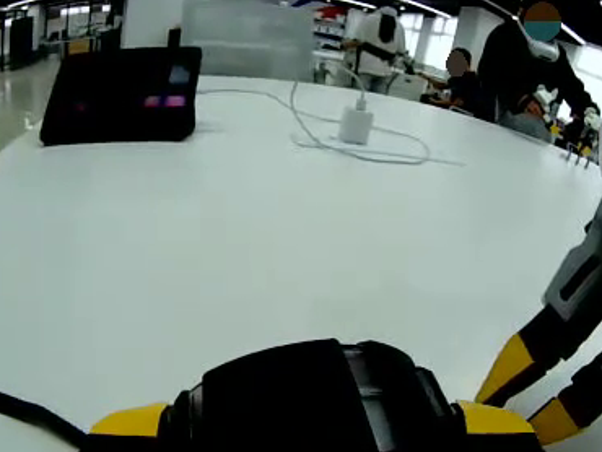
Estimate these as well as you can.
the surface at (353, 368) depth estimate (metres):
0.075
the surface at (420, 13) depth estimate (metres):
5.517
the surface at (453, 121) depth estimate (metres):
1.015
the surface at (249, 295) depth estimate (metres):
0.220
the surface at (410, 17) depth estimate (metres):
5.606
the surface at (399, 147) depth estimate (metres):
0.581
